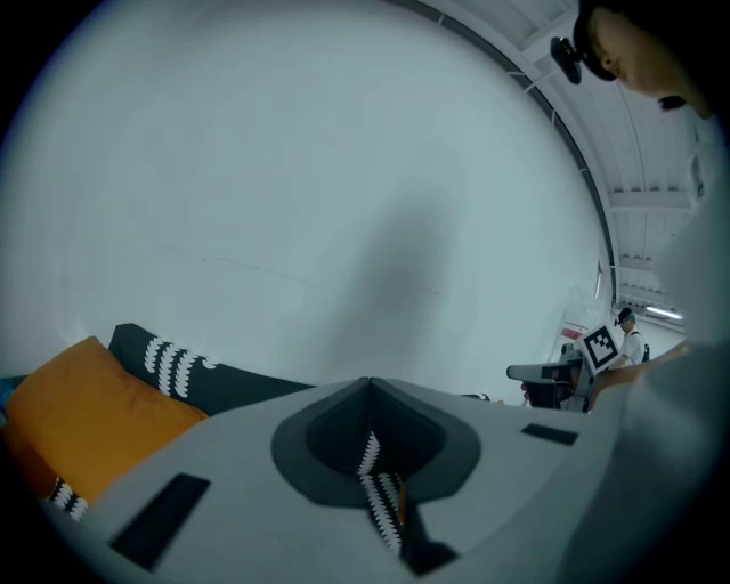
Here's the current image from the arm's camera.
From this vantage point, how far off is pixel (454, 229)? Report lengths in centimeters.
49.8 centimeters.
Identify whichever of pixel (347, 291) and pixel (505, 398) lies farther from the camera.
Pixel (505, 398).
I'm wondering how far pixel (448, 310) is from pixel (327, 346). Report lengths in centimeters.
40.1 centimeters.
